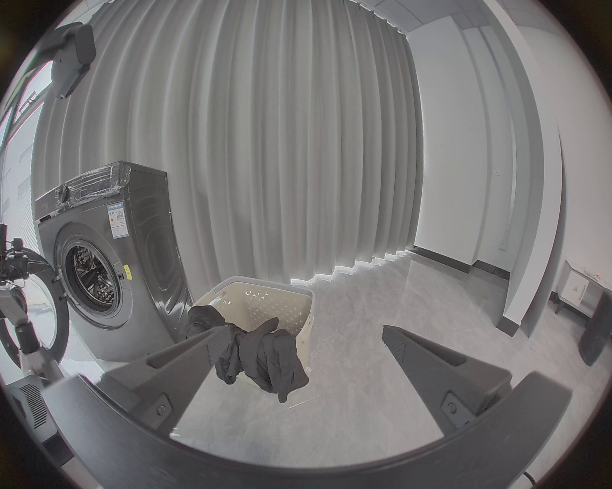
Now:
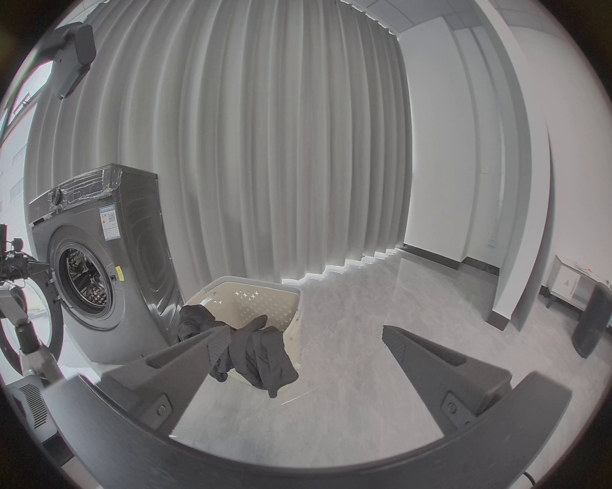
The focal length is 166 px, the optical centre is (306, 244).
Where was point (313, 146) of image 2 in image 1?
[324, 146]
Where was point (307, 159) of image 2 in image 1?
[318, 159]
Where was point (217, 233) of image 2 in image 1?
[227, 232]
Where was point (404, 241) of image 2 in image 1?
[415, 243]
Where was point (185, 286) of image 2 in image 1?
[193, 285]
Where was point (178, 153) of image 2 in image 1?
[188, 152]
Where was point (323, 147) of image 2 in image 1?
[335, 147]
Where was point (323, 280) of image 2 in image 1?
[332, 282]
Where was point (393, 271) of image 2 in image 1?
[403, 273]
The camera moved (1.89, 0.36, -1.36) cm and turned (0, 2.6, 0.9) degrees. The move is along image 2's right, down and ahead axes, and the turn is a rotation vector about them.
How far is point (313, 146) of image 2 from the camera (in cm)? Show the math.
Match in image 1: (324, 146)
Lens distortion: too large to triangulate
Depth by eye ≈ 102.5 cm
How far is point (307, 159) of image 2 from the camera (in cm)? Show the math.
Match in image 1: (318, 159)
Lens distortion: too large to triangulate
Depth by eye ≈ 103.5 cm
